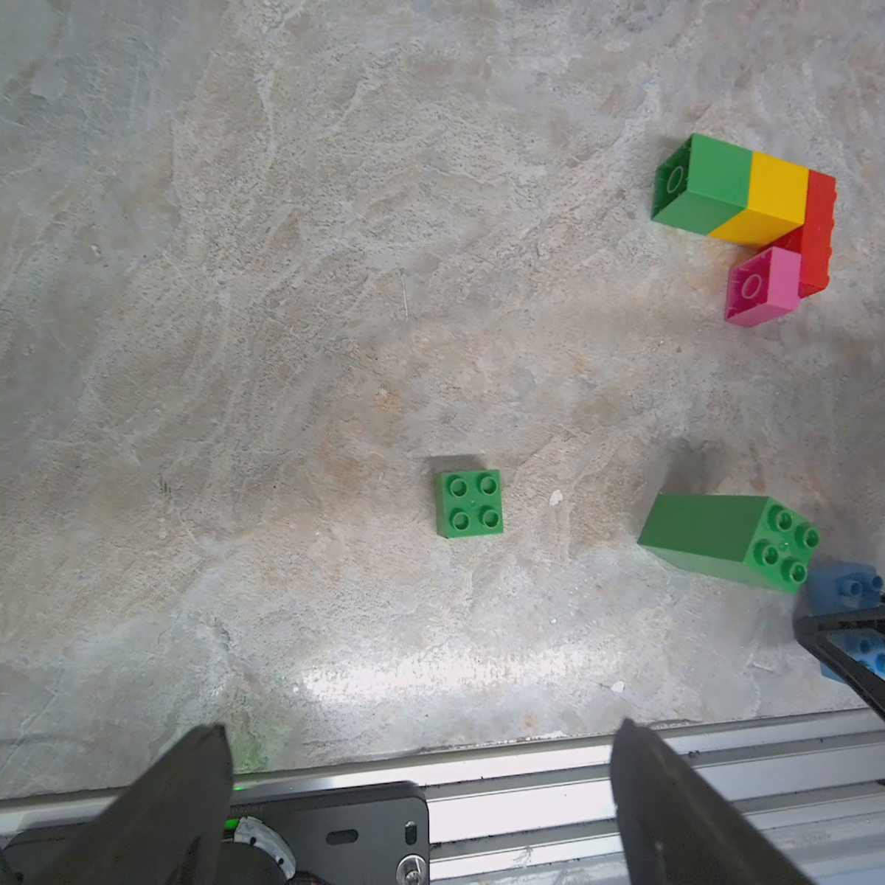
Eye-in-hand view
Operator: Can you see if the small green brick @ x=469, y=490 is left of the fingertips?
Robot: No.
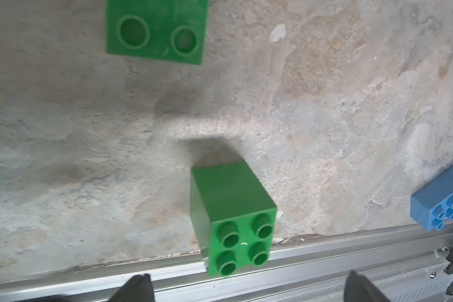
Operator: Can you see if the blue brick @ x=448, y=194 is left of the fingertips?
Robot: No.
